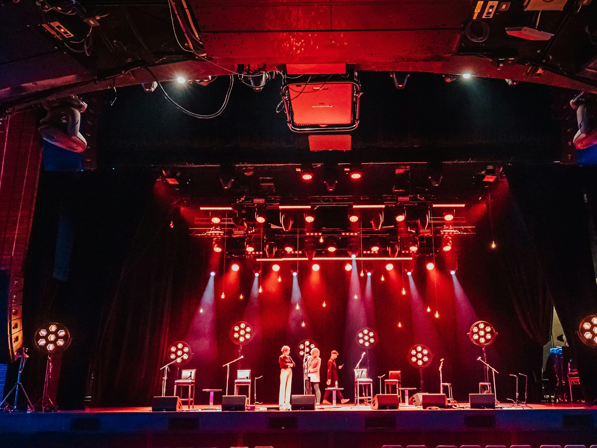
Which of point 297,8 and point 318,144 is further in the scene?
point 318,144

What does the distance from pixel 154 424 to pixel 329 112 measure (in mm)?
6726

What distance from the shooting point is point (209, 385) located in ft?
54.2

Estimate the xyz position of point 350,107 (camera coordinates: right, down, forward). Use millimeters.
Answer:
(678, -1441, 6884)

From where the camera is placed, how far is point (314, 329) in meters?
17.7

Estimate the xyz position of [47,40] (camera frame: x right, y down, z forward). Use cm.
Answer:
(-228, -164, 518)

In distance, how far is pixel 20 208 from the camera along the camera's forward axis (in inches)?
472

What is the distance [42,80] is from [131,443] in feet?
23.3

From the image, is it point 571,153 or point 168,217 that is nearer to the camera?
point 571,153

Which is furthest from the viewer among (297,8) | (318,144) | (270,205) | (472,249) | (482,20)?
(472,249)

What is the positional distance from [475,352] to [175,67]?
43.7ft

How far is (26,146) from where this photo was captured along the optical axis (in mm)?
12396

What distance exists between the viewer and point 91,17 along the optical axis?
5352mm

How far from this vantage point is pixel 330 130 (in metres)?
7.34

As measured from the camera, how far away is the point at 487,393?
1032cm

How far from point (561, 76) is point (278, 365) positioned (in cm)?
1351

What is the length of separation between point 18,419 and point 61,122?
5.80m

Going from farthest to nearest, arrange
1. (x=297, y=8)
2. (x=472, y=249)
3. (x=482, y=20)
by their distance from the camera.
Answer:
(x=472, y=249), (x=482, y=20), (x=297, y=8)

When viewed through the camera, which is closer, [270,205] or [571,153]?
[571,153]

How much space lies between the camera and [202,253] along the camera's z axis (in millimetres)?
16190

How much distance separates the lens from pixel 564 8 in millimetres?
5394

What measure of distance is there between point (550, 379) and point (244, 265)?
10316 millimetres

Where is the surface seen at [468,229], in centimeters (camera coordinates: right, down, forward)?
(495, 20, 1526)
